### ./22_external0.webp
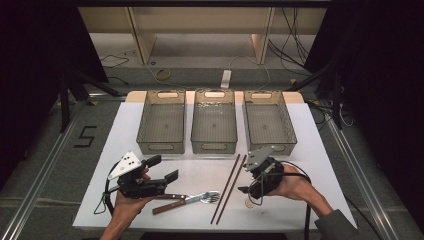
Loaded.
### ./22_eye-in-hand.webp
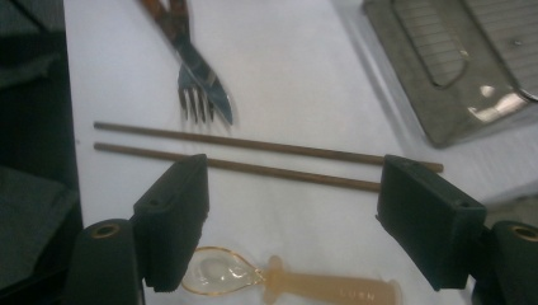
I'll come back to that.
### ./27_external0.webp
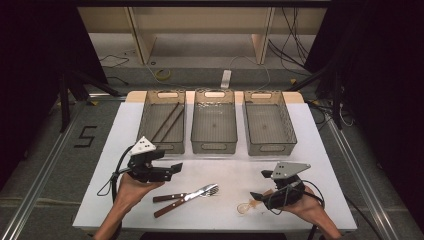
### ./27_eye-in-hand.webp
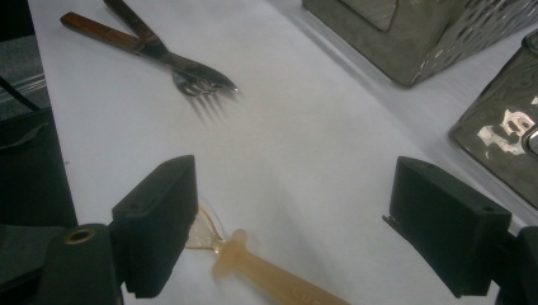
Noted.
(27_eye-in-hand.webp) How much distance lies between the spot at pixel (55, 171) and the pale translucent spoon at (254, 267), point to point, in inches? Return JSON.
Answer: {"answer_in": 9.3}
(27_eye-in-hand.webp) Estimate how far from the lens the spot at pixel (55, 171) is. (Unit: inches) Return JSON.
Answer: {"answer_in": 10.5}
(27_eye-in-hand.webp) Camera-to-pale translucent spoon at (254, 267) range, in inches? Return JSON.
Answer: {"answer_in": 6.0}
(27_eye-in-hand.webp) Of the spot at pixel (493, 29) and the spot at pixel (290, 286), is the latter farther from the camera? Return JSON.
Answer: {"answer": false}
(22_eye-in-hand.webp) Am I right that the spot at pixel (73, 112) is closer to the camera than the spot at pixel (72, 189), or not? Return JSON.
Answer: {"answer": true}
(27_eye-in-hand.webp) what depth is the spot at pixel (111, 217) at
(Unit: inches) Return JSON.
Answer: {"answer_in": 6.7}
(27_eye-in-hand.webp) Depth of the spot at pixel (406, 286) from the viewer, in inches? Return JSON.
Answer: {"answer_in": 5.8}
